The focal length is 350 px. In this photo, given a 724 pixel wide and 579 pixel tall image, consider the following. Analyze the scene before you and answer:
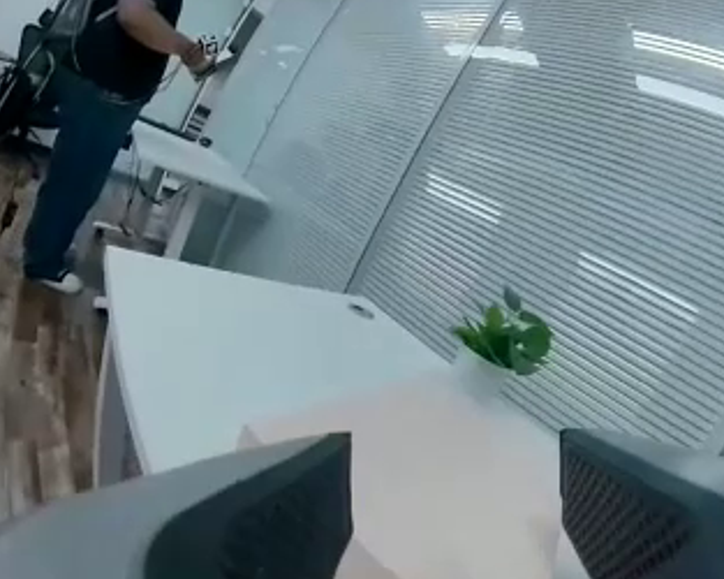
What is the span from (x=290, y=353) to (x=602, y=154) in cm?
81.4

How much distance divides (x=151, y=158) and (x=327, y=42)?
1.07m

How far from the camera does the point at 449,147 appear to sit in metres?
1.00

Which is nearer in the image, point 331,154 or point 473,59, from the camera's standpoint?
point 473,59

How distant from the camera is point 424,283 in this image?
99.4cm

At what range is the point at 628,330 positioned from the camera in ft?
1.98

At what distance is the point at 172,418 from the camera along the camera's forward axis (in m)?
0.31

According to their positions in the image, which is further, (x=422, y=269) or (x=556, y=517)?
(x=422, y=269)

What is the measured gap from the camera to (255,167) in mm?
1864

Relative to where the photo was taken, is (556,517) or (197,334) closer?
(556,517)

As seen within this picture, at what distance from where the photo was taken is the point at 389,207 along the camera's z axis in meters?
1.13

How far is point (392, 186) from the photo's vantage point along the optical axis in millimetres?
1139

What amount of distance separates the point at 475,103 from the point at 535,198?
400 mm

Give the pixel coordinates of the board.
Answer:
(436,550)

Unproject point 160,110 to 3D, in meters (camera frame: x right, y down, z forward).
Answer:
(-2.014, -1.655, 3.082)

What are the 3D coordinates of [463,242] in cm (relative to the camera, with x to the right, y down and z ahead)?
(27.5, -13.1, 92.1)

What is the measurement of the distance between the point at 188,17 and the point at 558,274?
153.44 inches

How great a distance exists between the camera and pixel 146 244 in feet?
8.10
